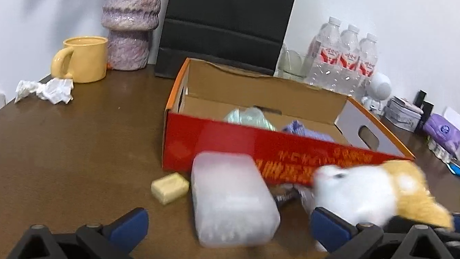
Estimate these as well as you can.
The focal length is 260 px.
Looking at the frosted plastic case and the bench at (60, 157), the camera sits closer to the frosted plastic case.
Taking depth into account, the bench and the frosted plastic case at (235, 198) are 205 millimeters apart.
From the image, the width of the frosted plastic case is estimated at 67 millimeters.
